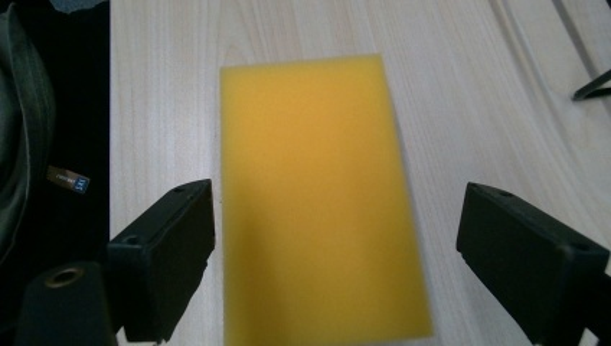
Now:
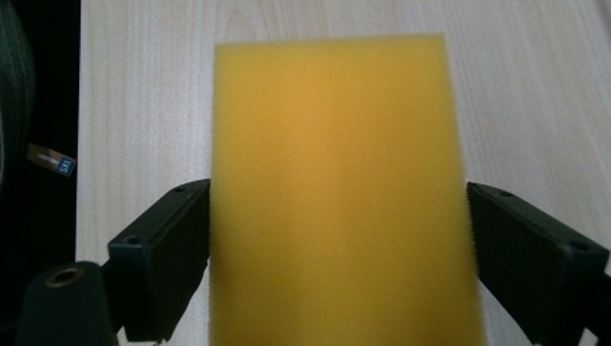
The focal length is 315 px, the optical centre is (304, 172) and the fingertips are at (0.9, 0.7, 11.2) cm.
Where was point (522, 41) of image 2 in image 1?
[449, 58]
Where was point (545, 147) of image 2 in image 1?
[474, 145]
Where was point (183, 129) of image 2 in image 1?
[194, 137]
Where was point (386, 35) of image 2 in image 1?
[342, 56]
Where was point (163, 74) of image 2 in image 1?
[177, 96]
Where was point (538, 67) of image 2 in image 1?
[462, 77]
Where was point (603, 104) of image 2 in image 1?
[511, 102]
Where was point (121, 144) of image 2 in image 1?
[145, 152]
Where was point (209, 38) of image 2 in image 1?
[211, 66]
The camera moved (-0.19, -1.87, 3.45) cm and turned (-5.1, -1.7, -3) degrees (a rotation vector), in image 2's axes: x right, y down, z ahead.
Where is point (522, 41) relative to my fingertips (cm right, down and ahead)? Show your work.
In image 1: (449, 58)
Lens distortion: small
With the camera's turn undone = (449, 58) rotated by (5.1, 1.7, 3) degrees = (473, 32)
Parallax in x = 473 - 522 = -49 px
Pixels from centre = 473 - 304 = 169 px
Depth = (focal length × move right - pixels from centre × move ahead) / parallax = (315 × (-0.19) - 169 × 3.45) / (-49) = (-59.85 - 583.05) / (-49) = -642.9 / (-49) = 13.1 cm
Right of the camera = (x - centre x) × depth / focal length = (522 - 304) × 13.1 / 315 = 9.1 cm
Down from the camera = (y - centre y) × depth / focal length = (41 - 172) × 13.1 / 315 = -5.4 cm
Offset = (right, down, depth) - fingertips = (9.1, -5.4, 13.1) - (0.9, 0.7, 11.2) = (8.2, -6.1, 1.9) cm
Would the fingertips close on that exact spot? no
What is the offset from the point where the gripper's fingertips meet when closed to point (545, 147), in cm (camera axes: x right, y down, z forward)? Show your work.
In image 1: (474, 145)
Lens distortion: small
With the camera's turn undone = (474, 145) rotated by (5.1, 1.7, 3) degrees = (490, 125)
Parallax in x = 490 - 545 = -55 px
Pixels from centre = 490 - 304 = 186 px
Depth = (focal length × move right - pixels from centre × move ahead) / parallax = (315 × (-0.19) - 186 × 3.45) / (-55) = (-59.85 - 641.7) / (-55) = -701.55 / (-55) = 12.8 cm
Right of the camera = (x - centre x) × depth / focal length = (545 - 304) × 12.8 / 315 = 9.8 cm
Down from the camera = (y - centre y) × depth / focal length = (147 - 172) × 12.8 / 315 = -1.0 cm
Offset = (right, down, depth) - fingertips = (9.8, -1.0, 12.8) - (0.9, 0.7, 11.2) = (8.9, -1.7, 1.6) cm
Would the fingertips close on that exact spot? no
